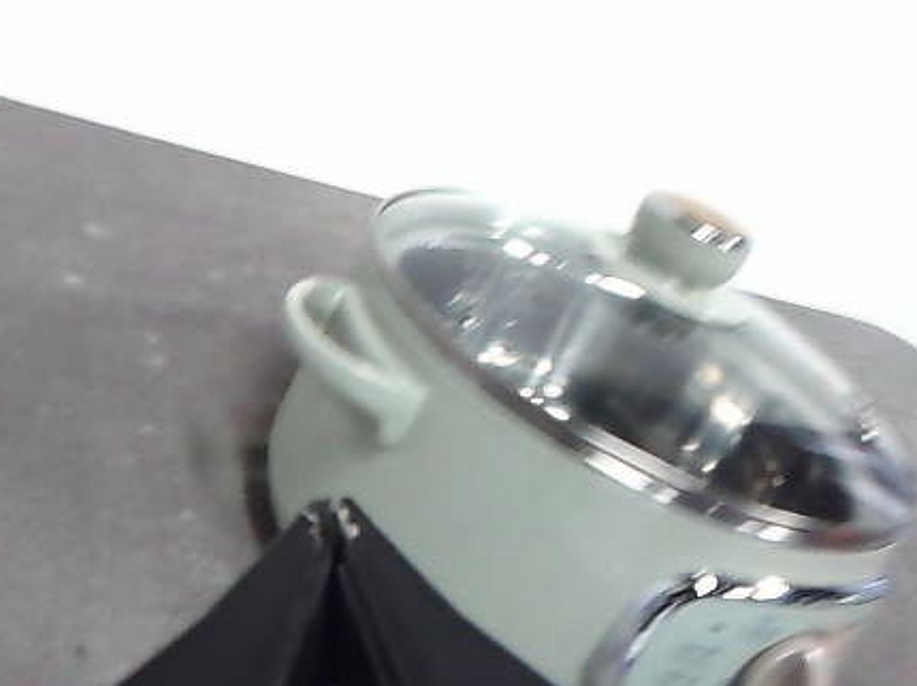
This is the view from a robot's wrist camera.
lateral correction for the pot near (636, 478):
Right.
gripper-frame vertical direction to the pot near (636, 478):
Down.
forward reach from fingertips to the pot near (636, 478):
5.9 inches.
